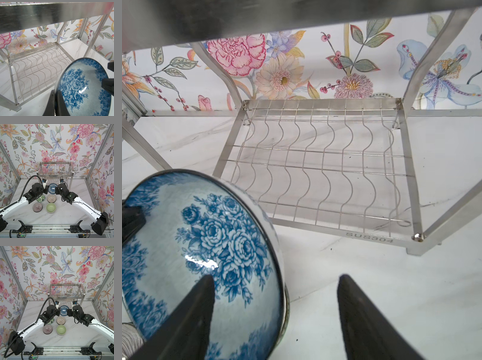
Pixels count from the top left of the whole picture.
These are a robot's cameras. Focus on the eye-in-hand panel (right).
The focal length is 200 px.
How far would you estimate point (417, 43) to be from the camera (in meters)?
0.438

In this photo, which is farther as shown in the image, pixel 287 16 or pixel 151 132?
pixel 151 132

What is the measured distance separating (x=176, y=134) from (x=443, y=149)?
684 millimetres

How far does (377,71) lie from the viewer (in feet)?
1.608

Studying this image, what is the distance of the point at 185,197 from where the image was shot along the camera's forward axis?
0.136m

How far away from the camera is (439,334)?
0.313 m

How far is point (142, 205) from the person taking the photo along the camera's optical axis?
119 millimetres

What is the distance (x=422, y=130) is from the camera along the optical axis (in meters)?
0.485

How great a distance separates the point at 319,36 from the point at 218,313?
1.621 ft

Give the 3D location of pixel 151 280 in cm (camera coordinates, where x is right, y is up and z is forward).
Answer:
(-11.1, -7.0, 13.7)

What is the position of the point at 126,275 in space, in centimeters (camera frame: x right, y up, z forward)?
(-12.3, -6.2, 12.6)

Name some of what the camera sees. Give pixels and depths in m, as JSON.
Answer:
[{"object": "bowl", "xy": [205, 249], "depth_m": 0.157}]

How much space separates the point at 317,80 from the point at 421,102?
258 mm

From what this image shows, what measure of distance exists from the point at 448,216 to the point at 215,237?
24.8 centimetres

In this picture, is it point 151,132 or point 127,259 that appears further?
point 151,132

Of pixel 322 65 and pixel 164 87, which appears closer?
pixel 322 65

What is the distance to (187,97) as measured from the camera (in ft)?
1.969

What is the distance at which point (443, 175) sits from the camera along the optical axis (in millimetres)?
427
